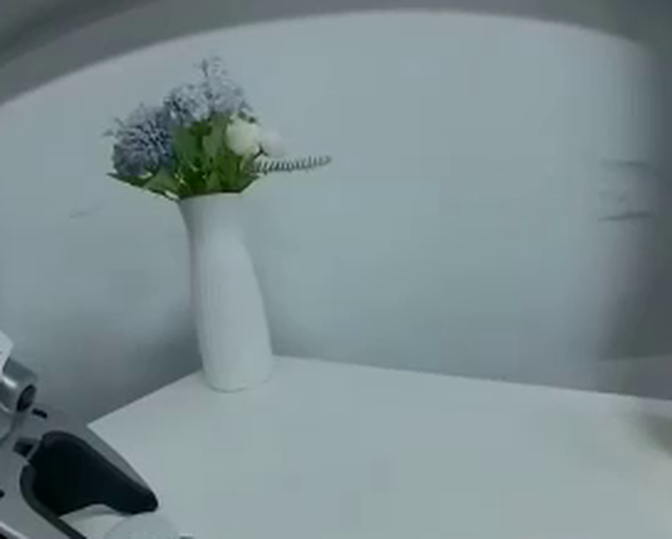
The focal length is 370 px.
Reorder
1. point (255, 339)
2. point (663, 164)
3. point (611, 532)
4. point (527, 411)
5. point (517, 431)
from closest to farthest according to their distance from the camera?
point (611, 532) → point (517, 431) → point (527, 411) → point (255, 339) → point (663, 164)

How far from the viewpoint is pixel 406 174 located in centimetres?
66.6

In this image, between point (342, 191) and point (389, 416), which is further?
point (342, 191)

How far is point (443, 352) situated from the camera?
27.54 inches

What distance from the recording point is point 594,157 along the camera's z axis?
2.107ft

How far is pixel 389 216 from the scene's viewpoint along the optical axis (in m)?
0.677

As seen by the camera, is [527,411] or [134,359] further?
[134,359]

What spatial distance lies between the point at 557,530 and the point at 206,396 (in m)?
0.408

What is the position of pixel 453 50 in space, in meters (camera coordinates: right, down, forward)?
(0.198, -0.400, 0.637)

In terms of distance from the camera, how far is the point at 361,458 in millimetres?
279

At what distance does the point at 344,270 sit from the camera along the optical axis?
69.1 cm

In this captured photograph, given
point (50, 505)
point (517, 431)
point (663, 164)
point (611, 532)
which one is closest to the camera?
point (611, 532)

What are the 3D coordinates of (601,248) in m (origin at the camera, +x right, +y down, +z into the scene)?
(0.526, -0.066, 0.658)

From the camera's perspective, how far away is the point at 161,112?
338mm

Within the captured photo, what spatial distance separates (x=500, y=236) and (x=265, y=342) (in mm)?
468

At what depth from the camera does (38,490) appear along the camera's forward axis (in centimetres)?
18.9

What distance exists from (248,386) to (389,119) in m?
0.500

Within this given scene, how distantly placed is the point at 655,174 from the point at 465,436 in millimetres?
733

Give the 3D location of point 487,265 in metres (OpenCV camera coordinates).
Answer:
(0.284, -0.015, 0.677)

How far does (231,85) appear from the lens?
0.348m

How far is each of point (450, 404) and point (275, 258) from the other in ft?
1.436

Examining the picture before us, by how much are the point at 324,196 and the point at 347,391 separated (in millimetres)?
378

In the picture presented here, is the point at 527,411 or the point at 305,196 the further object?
the point at 305,196
